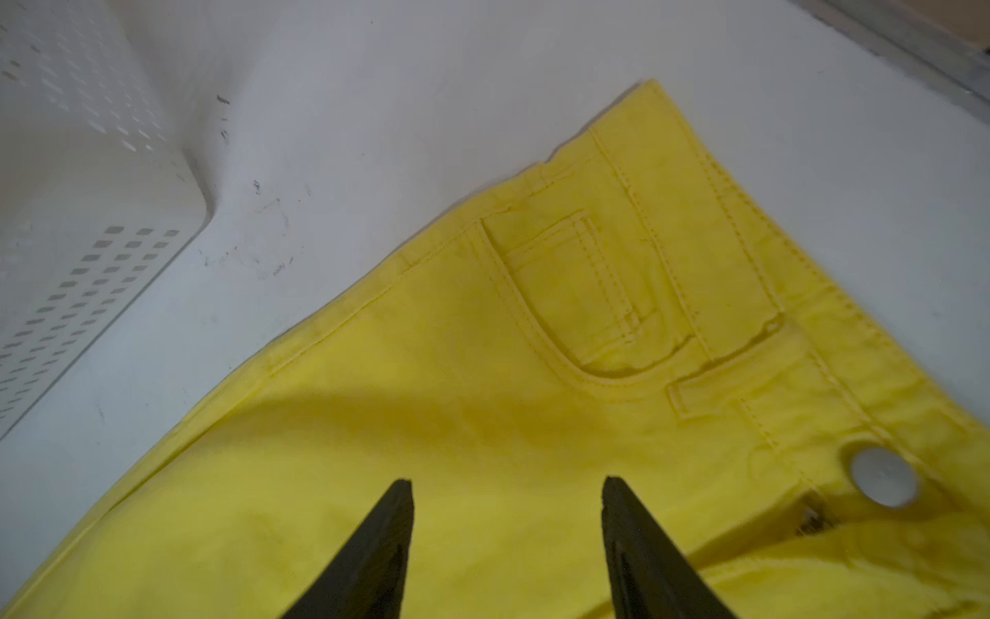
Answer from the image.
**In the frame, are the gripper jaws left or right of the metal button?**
Left

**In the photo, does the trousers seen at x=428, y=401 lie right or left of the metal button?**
Left

